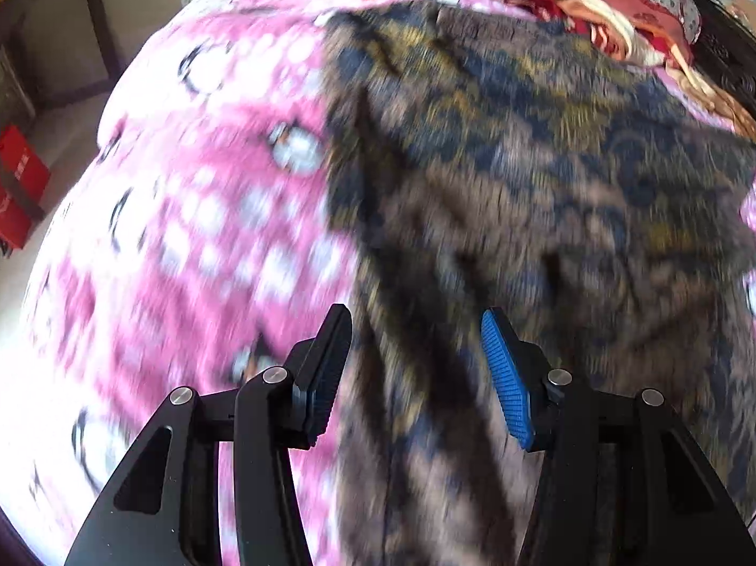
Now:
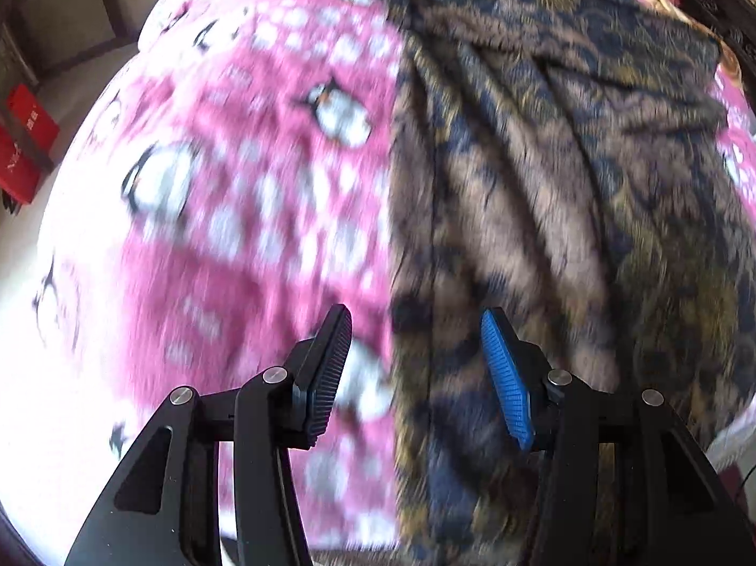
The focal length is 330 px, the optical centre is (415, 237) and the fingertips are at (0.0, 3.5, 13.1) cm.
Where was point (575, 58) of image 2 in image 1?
[599, 231]
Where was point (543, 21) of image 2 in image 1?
[563, 178]
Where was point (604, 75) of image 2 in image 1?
[632, 247]
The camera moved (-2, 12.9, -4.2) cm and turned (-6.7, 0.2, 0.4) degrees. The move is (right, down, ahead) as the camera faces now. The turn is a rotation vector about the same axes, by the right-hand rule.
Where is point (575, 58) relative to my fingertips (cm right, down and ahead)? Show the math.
Same point in image 1: (599, 231)
Lens distortion: too large to triangulate
Depth ≈ 22.8 cm
Right of the camera ≈ 13.8 cm
Down from the camera ≈ -15.3 cm
Offset = (right, down, depth) − fingertips = (13.8, -15.3, 22.8) − (0.0, 3.5, 13.1) = (13.8, -18.8, 9.7) cm
Between the fingers? no
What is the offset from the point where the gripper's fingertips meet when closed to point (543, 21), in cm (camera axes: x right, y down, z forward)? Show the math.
Same point in image 1: (563, 178)
Lens distortion: too large to triangulate
Depth ≈ 22.8 cm
Right of the camera ≈ 11.3 cm
Down from the camera ≈ -18.9 cm
Offset = (right, down, depth) − fingertips = (11.3, -18.9, 22.8) − (0.0, 3.5, 13.1) = (11.3, -22.4, 9.7) cm
Between the fingers? no
